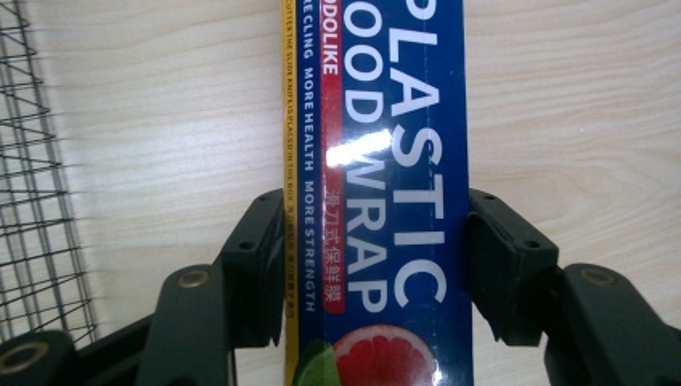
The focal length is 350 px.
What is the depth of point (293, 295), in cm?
8.4
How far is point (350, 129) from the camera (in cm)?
8.7
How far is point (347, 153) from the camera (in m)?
0.086
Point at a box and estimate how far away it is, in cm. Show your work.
Location: (376, 156)
Edges: (285, 193), (468, 191)
Size in the image = sqrt((468 - 285)**2 + (193 - 191)**2) = 183 px
Physical size ~ 4.7 cm
Distance = focal length * physical size / size in the image = 350 * 4.7 / 183 = 9.0 cm
